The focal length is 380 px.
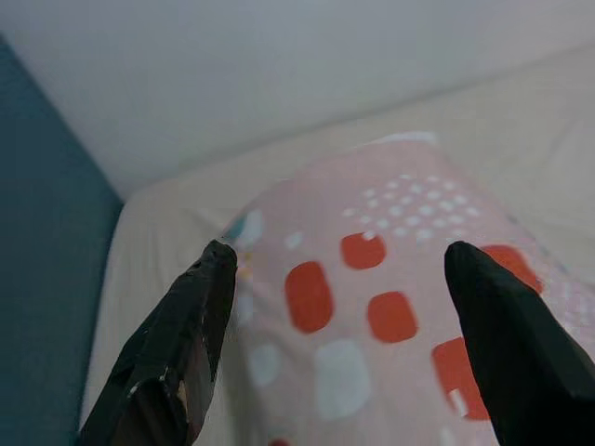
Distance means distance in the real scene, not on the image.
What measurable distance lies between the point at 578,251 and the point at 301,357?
1.359 ft

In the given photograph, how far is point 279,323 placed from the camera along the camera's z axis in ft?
1.113

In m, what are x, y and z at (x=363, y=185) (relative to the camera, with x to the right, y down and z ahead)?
(0.073, -0.043, 0.433)

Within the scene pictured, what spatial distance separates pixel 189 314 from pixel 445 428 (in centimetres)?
22.0

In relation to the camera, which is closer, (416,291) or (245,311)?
(416,291)

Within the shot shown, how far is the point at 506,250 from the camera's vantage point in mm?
323

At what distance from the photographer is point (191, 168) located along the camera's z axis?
850mm

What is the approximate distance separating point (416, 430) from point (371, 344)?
6.4 centimetres

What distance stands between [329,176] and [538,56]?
73.5 cm

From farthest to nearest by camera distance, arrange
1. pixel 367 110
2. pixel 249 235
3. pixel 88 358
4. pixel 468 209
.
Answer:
pixel 367 110 → pixel 88 358 → pixel 249 235 → pixel 468 209

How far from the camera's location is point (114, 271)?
2.128 feet

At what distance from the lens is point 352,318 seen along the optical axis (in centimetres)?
30.4

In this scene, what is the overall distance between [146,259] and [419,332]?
1.691 feet

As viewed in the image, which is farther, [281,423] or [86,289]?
[86,289]

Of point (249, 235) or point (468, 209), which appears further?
point (249, 235)

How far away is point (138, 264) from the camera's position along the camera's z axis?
2.132ft

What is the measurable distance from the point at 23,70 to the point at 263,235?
1.758ft

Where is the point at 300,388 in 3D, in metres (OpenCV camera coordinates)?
(0.002, 0.127, 0.291)

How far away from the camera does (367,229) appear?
1.216 ft

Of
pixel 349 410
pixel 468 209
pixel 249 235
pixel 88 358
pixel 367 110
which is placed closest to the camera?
pixel 349 410

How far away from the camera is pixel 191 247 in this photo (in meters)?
0.653

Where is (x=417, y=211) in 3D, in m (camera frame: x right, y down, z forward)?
(0.119, -0.012, 0.378)

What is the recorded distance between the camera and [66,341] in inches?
20.11
